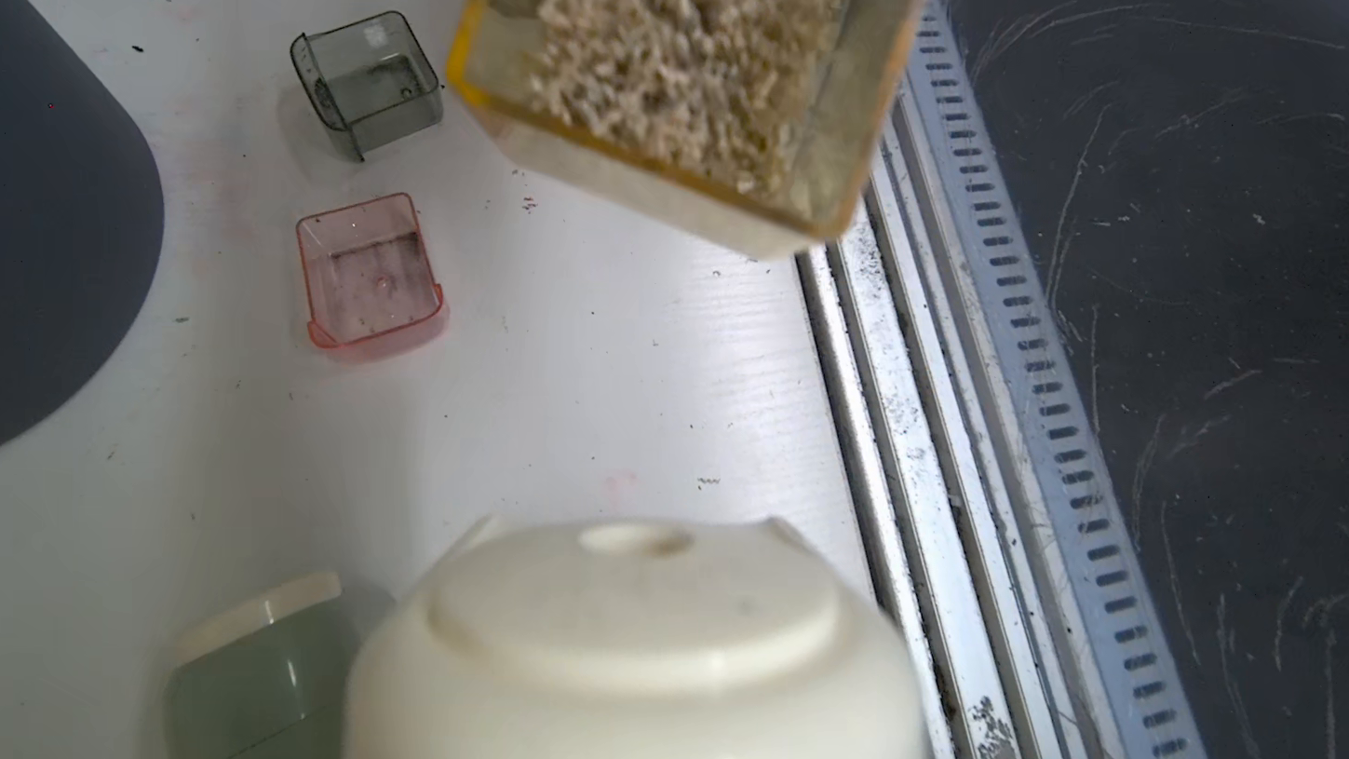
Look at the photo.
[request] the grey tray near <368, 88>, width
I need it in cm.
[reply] 6 cm.
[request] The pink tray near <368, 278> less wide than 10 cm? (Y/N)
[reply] Y.
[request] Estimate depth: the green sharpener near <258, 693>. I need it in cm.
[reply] 18 cm.
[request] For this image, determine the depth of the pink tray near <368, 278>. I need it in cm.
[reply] 29 cm.
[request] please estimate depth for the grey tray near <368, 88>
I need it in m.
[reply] 0.32 m.
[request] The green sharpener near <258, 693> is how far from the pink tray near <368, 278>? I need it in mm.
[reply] 167 mm.
